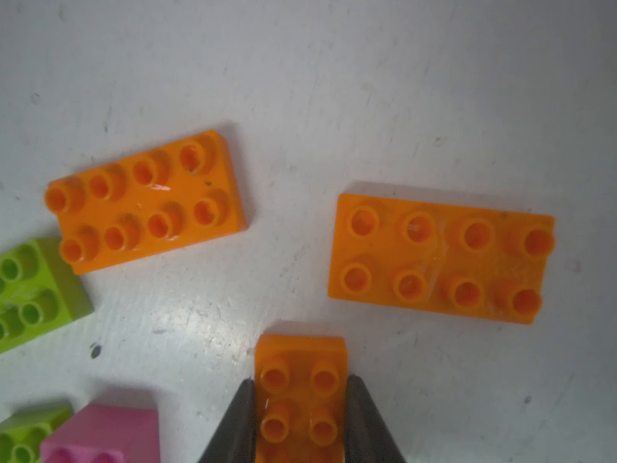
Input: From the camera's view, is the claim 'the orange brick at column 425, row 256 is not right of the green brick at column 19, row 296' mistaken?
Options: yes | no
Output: yes
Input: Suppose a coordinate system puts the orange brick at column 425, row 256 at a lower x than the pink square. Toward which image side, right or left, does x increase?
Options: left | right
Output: left
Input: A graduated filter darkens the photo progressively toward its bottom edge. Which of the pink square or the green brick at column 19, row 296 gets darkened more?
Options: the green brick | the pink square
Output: the pink square
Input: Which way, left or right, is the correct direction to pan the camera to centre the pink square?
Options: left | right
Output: left
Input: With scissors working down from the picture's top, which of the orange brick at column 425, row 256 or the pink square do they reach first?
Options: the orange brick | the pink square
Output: the orange brick
